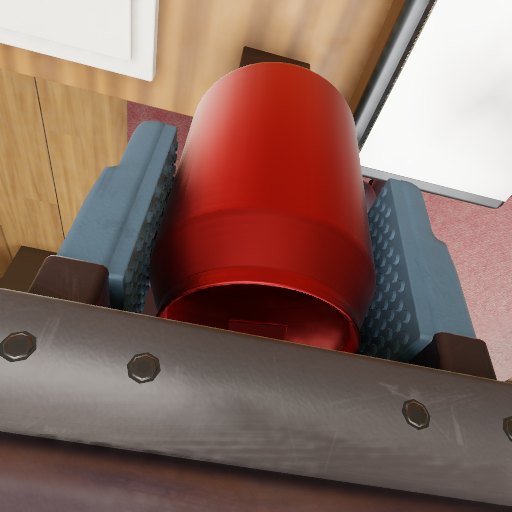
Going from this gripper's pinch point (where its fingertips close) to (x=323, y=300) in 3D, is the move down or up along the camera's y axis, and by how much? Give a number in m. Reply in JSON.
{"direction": "down", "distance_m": 0.026}

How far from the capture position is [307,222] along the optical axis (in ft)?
0.294

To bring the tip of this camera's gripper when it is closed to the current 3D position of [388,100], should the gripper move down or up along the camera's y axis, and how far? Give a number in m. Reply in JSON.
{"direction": "up", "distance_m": 0.118}

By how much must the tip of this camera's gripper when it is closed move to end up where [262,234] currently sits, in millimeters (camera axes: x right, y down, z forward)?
(-3, 13, -43)

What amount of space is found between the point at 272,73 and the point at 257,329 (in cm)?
7.8

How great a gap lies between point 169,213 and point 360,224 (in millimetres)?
47

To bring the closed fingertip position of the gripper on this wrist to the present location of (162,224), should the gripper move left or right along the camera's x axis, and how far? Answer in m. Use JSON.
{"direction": "left", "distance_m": 0.028}

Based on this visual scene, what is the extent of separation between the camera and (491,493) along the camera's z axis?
6.2 centimetres

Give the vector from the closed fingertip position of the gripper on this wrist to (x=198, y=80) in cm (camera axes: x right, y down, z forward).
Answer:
(-6.6, -17.1, 31.9)

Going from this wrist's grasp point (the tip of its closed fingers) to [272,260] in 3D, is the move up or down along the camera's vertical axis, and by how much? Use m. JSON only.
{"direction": "down", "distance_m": 0.018}

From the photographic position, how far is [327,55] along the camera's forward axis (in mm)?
418

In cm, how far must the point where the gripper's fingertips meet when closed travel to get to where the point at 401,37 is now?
28.4

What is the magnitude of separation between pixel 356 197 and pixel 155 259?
0.053m

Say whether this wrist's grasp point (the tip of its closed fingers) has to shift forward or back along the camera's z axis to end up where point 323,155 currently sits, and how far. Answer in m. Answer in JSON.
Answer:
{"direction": "back", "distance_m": 0.023}

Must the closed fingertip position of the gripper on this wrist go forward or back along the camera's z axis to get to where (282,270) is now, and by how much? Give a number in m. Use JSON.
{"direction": "back", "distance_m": 0.044}

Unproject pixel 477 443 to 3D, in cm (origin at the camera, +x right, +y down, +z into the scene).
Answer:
(3.5, 3.0, 6.6)

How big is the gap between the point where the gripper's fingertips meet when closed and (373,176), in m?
0.342

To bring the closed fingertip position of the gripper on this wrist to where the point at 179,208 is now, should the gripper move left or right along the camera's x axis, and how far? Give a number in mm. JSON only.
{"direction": "left", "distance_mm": 23}

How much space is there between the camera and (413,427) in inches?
2.57

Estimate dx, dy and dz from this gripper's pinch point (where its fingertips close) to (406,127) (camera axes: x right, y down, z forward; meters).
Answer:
(0.133, -0.100, 0.252)
